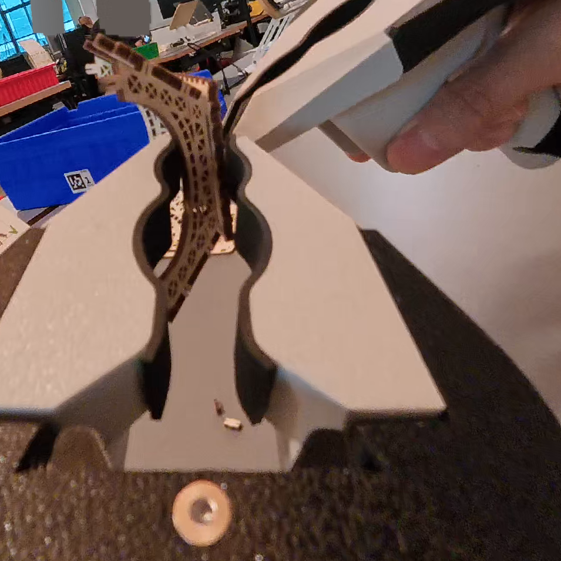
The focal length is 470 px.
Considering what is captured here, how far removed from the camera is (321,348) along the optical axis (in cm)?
7.8

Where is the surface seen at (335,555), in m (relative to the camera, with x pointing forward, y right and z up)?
(0.055, 0.005, -0.026)

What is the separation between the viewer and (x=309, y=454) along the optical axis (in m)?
0.07

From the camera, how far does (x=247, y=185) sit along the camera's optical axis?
0.11m

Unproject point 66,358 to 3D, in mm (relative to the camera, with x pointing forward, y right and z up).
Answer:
(70, -32, -11)

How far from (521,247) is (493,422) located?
27.6 centimetres

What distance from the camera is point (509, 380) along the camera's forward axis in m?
0.08

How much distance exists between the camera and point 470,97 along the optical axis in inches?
6.27

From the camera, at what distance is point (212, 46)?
3.77m

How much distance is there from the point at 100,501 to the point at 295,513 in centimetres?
2.1

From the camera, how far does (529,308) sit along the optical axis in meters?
0.28

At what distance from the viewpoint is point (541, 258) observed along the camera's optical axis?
307 mm

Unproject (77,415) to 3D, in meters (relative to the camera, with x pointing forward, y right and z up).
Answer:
(0.065, -0.028, -0.018)

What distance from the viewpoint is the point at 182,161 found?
12.1cm
